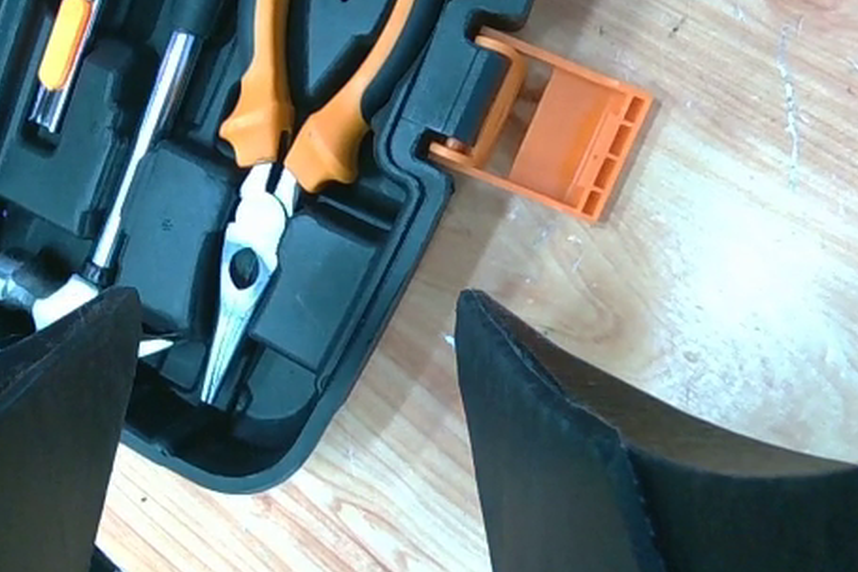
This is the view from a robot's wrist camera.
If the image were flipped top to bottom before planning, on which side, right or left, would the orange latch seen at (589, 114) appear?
Right
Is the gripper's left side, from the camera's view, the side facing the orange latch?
No
